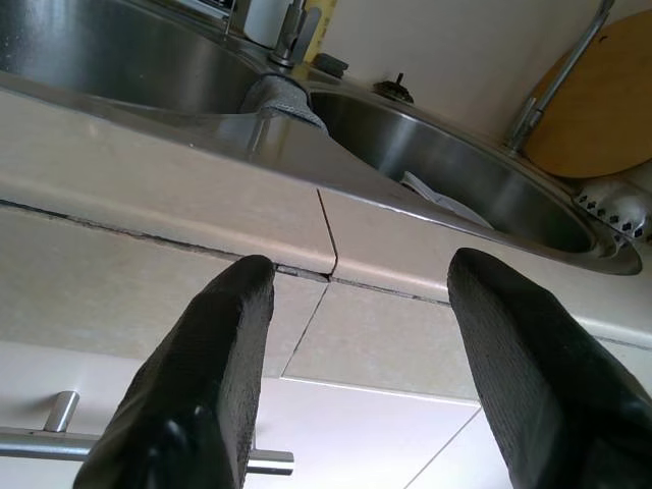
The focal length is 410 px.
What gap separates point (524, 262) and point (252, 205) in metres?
0.19

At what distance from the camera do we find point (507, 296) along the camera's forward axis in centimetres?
7.7

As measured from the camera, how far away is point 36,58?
48.8 cm

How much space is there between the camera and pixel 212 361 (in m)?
0.06

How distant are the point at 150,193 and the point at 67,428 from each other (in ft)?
0.46

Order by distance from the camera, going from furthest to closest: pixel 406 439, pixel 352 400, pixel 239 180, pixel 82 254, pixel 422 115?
pixel 422 115
pixel 406 439
pixel 352 400
pixel 239 180
pixel 82 254

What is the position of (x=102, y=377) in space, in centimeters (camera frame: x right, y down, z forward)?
(-11.0, 6.9, 20.0)

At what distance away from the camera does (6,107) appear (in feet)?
0.58

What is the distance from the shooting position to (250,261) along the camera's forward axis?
0.326ft

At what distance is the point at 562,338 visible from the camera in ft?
0.21

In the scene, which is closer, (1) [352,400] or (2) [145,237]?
(2) [145,237]

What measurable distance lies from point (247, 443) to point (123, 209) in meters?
0.11

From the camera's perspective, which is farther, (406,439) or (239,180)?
(406,439)

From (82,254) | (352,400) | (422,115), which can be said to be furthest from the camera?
(422,115)

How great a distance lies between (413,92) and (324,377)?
63.1 cm

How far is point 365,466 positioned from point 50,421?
201 millimetres

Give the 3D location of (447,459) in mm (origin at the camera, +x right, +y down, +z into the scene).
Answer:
(91, 166, 303)

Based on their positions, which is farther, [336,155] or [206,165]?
[336,155]

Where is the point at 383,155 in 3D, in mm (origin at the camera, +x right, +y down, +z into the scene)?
(91, -130, 648)

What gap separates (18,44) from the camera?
47.4 cm

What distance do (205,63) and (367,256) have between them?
1.473 feet

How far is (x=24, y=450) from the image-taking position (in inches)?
7.15

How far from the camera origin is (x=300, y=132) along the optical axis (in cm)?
34.6
